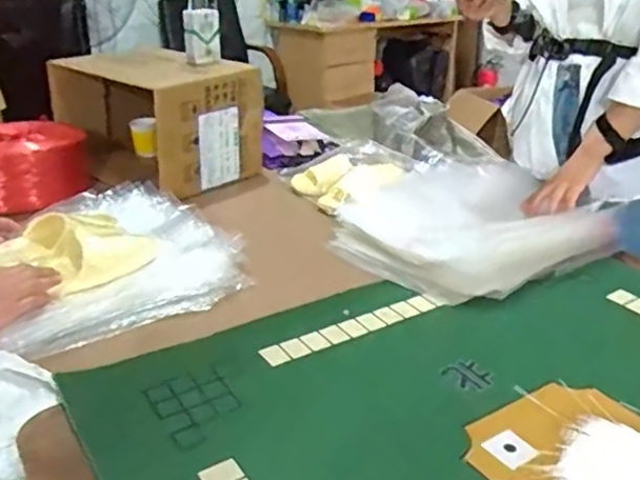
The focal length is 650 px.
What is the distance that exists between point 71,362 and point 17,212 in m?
0.561

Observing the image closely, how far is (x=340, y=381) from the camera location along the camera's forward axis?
0.780m

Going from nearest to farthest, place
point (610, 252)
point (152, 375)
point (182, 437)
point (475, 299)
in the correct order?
point (182, 437) → point (152, 375) → point (475, 299) → point (610, 252)

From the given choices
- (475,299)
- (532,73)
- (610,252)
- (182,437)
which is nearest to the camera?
(182,437)

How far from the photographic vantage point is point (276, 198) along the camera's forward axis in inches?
56.10

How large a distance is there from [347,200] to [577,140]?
43.9 cm

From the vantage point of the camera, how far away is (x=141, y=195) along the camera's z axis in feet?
3.912

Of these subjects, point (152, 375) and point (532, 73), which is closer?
point (152, 375)

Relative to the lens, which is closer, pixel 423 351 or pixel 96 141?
pixel 423 351

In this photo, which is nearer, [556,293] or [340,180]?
[556,293]

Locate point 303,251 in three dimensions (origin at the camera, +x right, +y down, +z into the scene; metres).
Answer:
(-0.035, 0.024, 1.397)

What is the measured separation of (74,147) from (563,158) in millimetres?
981

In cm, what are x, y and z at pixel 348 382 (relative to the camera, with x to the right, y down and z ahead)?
(3.4, 17.0, 77.8)

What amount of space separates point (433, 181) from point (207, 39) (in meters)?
0.586

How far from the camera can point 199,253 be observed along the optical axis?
1020mm

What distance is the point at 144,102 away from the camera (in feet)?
4.897

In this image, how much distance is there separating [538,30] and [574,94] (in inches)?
6.64

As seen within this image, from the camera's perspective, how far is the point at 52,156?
1.275 metres

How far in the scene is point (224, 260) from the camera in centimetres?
101.7

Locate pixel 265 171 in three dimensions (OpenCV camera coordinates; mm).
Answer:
(-127, -162, 1529)

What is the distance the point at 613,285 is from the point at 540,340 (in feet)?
0.653

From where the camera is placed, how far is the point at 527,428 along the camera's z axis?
2.360ft

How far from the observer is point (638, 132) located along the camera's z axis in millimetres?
1140
